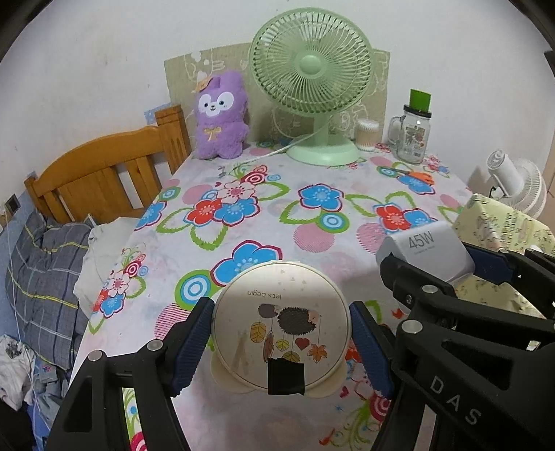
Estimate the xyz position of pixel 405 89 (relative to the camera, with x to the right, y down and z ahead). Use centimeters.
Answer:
(35.8, -39.5, 47.1)

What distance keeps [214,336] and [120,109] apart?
28.41 inches

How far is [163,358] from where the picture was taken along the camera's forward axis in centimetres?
6.4

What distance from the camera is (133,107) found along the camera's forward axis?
495 millimetres

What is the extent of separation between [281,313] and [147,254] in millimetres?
259

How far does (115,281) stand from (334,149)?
484mm

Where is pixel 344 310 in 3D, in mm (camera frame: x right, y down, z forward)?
(35, 44, 108)

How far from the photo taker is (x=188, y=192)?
406 millimetres

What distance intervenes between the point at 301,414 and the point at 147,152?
69.4 centimetres

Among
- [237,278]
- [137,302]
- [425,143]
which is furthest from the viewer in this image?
[425,143]

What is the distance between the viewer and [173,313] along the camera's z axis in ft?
0.699

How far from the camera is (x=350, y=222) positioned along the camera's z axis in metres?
0.311

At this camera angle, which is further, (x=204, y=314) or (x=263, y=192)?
(x=263, y=192)

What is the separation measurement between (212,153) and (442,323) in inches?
21.16

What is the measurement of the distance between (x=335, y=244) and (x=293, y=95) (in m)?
0.264

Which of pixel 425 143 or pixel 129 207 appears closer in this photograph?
pixel 425 143

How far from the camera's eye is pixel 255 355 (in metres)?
0.095

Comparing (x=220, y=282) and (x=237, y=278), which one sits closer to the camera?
(x=237, y=278)

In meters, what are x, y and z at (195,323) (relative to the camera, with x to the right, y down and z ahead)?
(-0.037, 0.043, 0.088)

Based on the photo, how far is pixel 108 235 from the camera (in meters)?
0.425

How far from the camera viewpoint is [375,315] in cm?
19.9

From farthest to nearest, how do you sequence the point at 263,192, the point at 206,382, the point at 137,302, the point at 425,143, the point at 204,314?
the point at 425,143 → the point at 263,192 → the point at 137,302 → the point at 206,382 → the point at 204,314

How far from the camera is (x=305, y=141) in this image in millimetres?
503
